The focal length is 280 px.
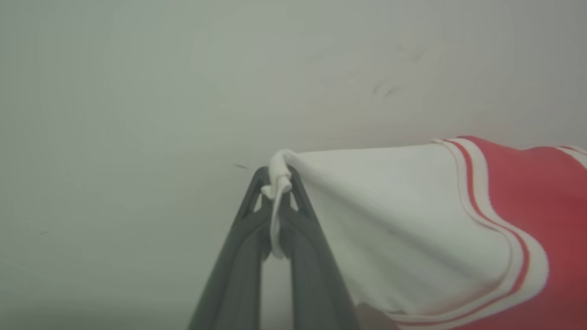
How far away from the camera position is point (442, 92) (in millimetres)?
227

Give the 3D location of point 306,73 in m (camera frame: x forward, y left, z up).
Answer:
(0.225, -0.010, 0.074)

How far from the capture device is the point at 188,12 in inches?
8.12

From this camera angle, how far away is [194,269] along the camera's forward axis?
1.099 feet

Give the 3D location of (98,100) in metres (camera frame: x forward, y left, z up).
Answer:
(0.241, 0.175, 0.058)

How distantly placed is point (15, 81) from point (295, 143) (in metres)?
0.26

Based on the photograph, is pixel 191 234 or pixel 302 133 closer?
pixel 302 133

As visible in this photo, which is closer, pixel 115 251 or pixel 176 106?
pixel 176 106

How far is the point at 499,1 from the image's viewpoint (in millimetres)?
195

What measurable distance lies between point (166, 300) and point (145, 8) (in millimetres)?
343

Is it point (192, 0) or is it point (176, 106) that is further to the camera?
point (176, 106)

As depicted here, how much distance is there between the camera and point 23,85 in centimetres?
23.7

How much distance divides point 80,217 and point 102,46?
0.20 metres

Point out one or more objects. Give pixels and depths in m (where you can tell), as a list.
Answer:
- pale blank backdrop (91, 72): 0.230 m
- garment (579, 232)
- white sleeve (407, 227)

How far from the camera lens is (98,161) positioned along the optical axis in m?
0.27

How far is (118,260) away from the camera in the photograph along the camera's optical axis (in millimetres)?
336

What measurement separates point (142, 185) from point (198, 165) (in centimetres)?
6.7

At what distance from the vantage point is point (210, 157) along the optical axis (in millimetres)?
263
